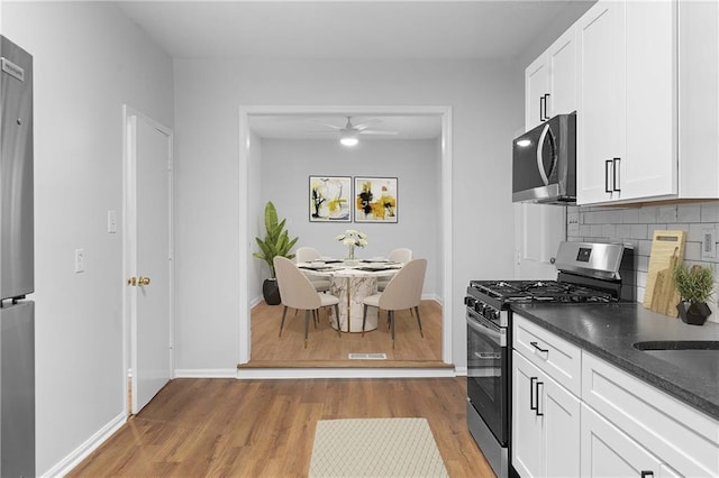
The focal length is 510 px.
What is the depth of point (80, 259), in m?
2.69
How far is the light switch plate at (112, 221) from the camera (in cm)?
306.2
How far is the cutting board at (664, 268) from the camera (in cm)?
211.7
